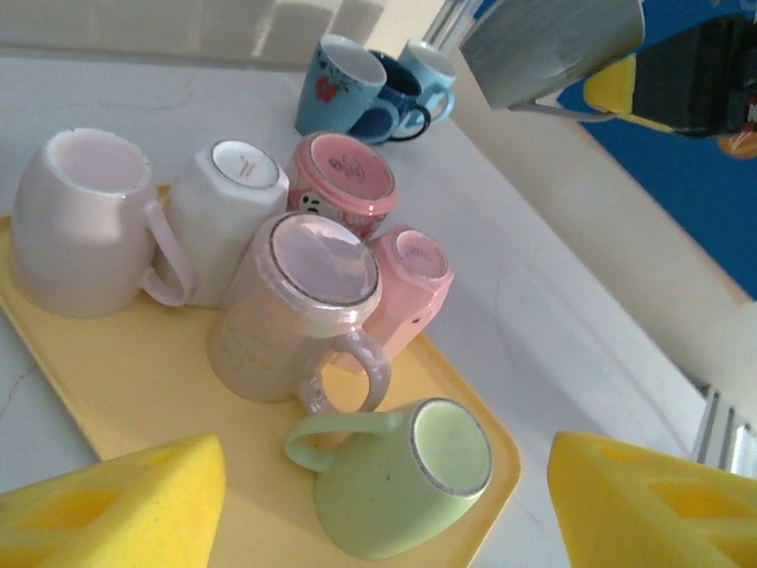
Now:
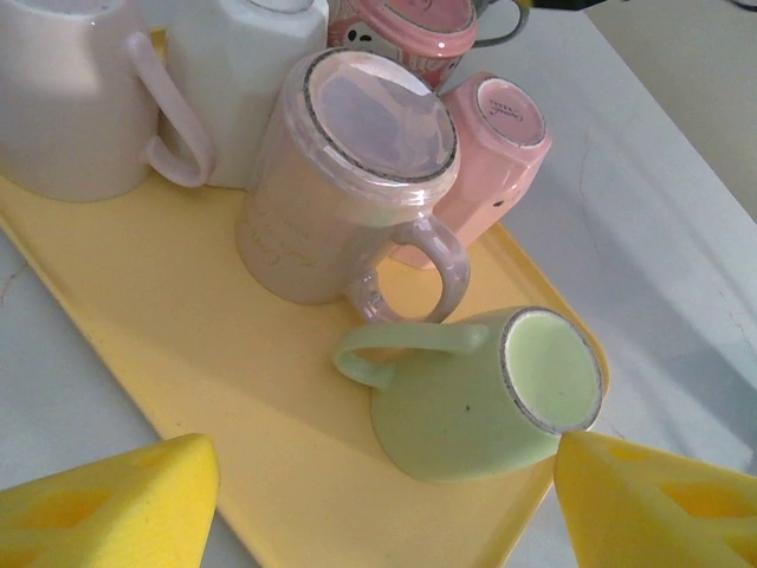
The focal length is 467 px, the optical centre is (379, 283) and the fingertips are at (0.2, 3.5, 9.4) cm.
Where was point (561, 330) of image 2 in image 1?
[459, 416]
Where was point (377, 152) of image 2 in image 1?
[320, 284]
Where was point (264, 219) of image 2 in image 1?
[232, 332]
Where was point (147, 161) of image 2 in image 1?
[141, 286]
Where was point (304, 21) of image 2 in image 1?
[271, 193]
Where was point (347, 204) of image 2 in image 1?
[297, 321]
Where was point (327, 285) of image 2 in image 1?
[280, 385]
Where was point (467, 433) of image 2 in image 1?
[389, 501]
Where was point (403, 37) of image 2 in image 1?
[342, 202]
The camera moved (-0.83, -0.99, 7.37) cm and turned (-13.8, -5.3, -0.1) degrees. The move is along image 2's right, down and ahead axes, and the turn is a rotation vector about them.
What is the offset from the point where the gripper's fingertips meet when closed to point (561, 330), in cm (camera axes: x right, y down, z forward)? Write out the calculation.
Same point in image 1: (459, 416)
Lens distortion: small
Without the rotation = (459, 416) rotated by (13.8, 5.3, 0.1) degrees = (500, 302)
Disparity in x = 500 − 561 = -61 px
Pixels from centre = 500 − 379 = 121 px
Depth = (focal length × move right − pixels from centre × move ahead) / disparity = (467 × (-0.83) − 121 × 7.37) / (-61) = (-387.61 − 891.77) / (-61) = -1279.38 / (-61) = 21.0 cm
Right of the camera = (x − centre x) × depth / focal length = (561 − 379) × 21.0 / 467 = 8.2 cm
Down from the camera = (y − centre y) × depth / focal length = (330 − 283) × 21.0 / 467 = 2.1 cm
From the fingertips = (right, down, depth) − fingertips = (8.2, 2.1, 21.0) − (0.2, 3.5, 9.4) = (8.0, -1.4, 11.6) cm
Between the fingers? no
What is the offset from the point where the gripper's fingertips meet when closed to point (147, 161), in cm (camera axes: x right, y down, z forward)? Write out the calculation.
Same point in image 1: (141, 286)
Lens distortion: small
Without the rotation = (141, 286) rotated by (13.8, 5.3, 0.1) degrees = (188, 173)
Disparity in x = 188 − 147 = 41 px
Pixels from centre = 188 − 379 = -191 px
Depth = (focal length × move right − pixels from centre × move ahead) / disparity = (467 × (-0.83) − (-191) × 7.37) / 41 = (-387.61 − (-1407.67)) / 41 = 1020.06 / 41 = 24.9 cm
Right of the camera ≈ -12.5 cm
Down from the camera ≈ -6.6 cm
From the fingertips = (right, down, depth) − fingertips = (-12.5, -6.6, 24.9) − (0.2, 3.5, 9.4) = (-12.7, -10.1, 15.5) cm
Between the fingers? no
